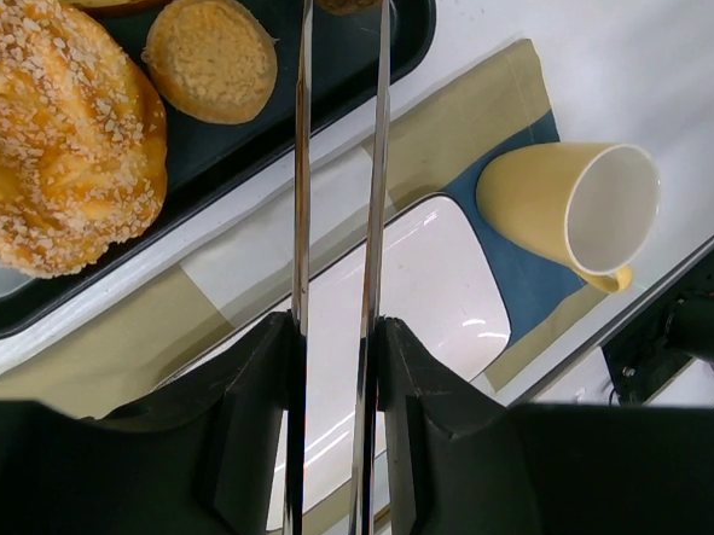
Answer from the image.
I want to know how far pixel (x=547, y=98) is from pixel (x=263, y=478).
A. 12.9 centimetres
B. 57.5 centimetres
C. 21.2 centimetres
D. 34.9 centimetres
D
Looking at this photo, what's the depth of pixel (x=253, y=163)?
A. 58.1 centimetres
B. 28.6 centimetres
B
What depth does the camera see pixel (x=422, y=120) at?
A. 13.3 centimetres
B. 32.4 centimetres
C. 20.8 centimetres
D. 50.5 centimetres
B
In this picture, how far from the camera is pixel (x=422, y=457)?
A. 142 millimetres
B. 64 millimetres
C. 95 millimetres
B
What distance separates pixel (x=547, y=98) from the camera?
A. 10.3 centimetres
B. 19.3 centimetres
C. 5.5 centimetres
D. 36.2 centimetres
D
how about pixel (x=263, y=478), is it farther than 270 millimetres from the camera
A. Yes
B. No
B
